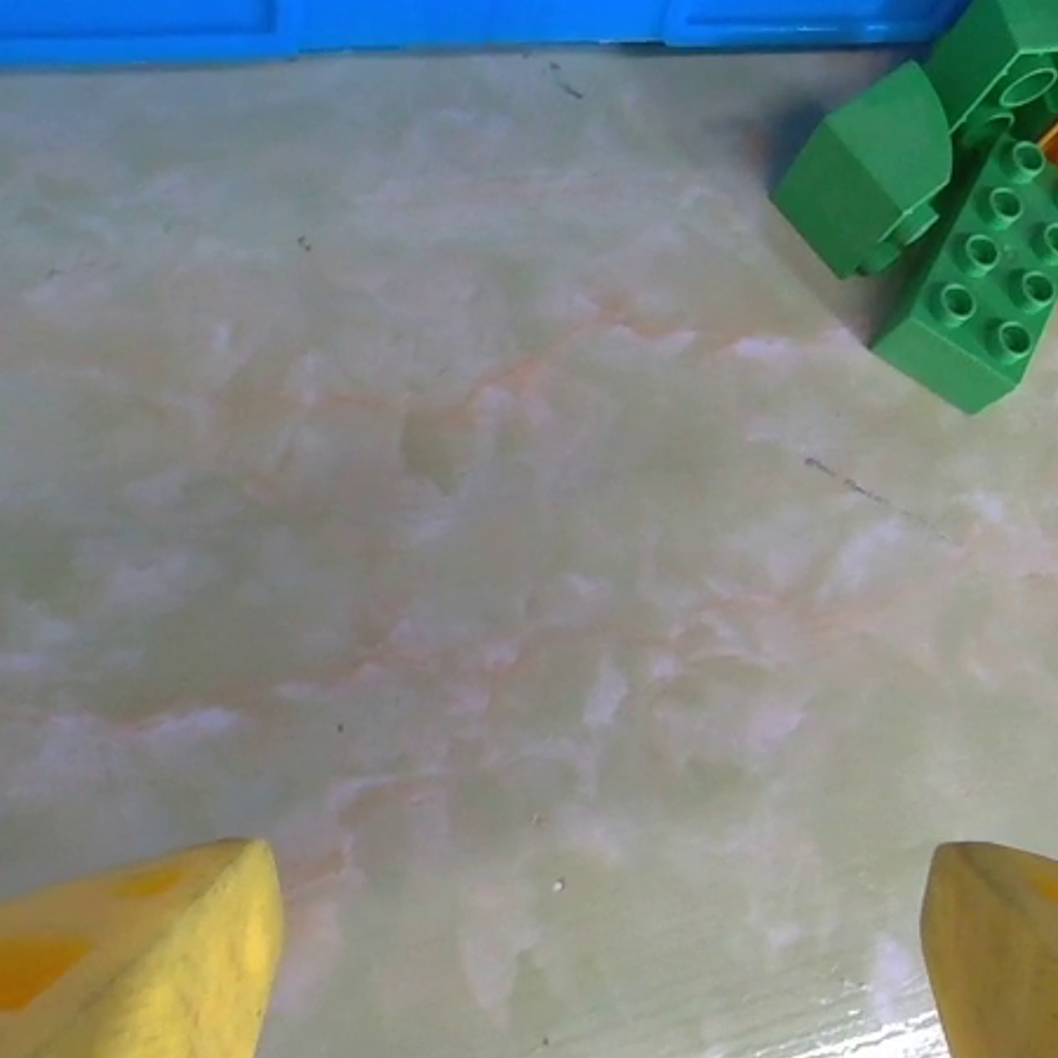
Operator: If you rotated this photo by 180 degrees, would the green brick @ x=1030, y=38 be the higher of the two, compared with the green lego @ x=962, y=332?
[A] yes
[B] no
Robot: B
Operator: Using screen coordinates where y increases downward, is the dy needed to move a cursor from the green brick @ x=1030, y=38 to the green lego @ x=962, y=332 negative or positive?
[A] negative
[B] positive
Robot: B
